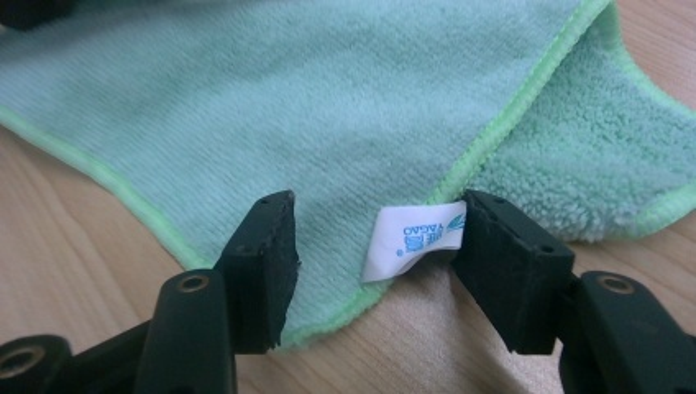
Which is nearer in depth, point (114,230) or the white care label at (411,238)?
The white care label at (411,238)
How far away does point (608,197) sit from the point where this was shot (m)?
0.096 m
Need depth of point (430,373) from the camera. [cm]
9.6 cm
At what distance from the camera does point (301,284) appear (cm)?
9.8 cm
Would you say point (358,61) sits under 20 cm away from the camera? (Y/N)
Y
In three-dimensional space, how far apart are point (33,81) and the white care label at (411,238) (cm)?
17.2 cm
